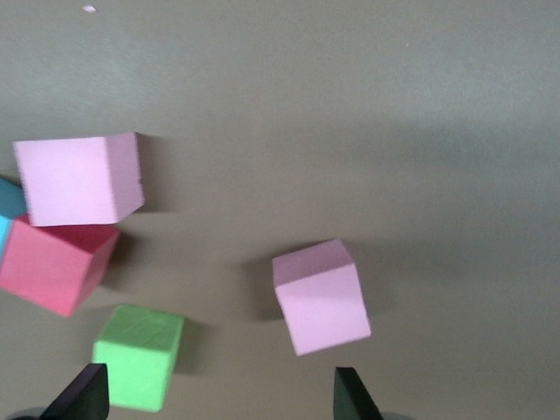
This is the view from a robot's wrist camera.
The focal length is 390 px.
To line the hand up with the pink block at x=316, y=283, how far left or right, and how far up or down? -> Right by 6.1 cm, up by 2.1 cm.
Tell me which way, left or right, the TCP should go for the pink-red block at x=55, y=265. -> Left.
Give the distance from the end effector fingertips to the green block at x=138, y=343. -> 16.6 cm.
Measured only along the gripper's pointing direction, how far away from the fingertips is the pink block at x=316, y=283? -> 11.5 cm.
